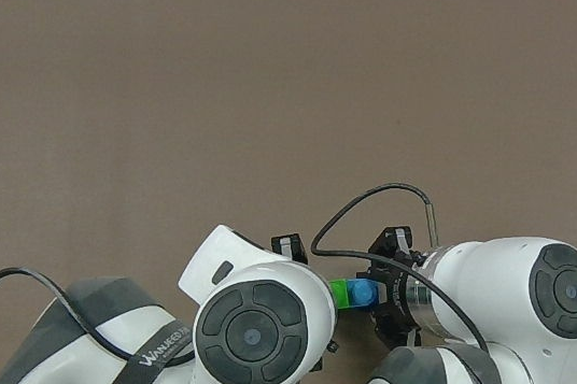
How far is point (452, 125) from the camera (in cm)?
88.1
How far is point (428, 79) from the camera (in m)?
0.886
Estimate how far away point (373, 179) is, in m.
0.876
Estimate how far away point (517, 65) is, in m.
0.885
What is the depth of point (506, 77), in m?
0.886
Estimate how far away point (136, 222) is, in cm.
87.3
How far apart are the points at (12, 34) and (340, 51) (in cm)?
39.6
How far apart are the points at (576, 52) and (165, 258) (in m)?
0.549
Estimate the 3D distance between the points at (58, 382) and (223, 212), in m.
0.426
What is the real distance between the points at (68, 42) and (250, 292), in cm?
60.0
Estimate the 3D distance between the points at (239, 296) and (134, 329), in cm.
9.0
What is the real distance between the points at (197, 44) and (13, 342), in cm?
41.0
